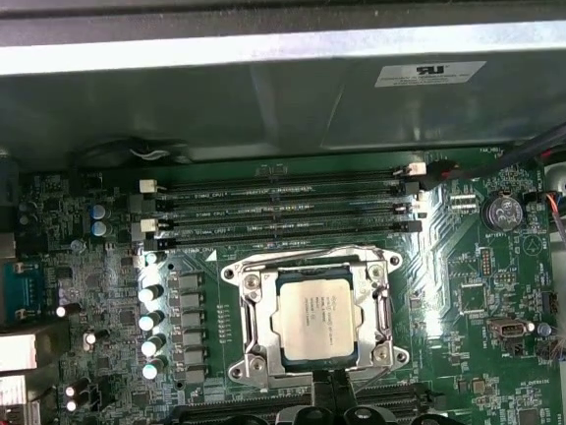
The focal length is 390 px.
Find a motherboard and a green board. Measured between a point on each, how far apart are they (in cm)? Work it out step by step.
Motherboard: pixel (201, 282), depth ≈ 21.7 cm
Green board: pixel (466, 274), depth ≈ 22.6 cm
Gap in the image plane ≈ 15.2 cm
Depth gap = 22.6 − 21.7 = 0.9 cm
Total distance = √(gap in the image plane² + depth gap²) = √(15.2² + 0.9²) = 15.2 cm
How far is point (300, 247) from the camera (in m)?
0.219
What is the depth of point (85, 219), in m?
0.214
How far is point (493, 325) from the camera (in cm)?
22.3
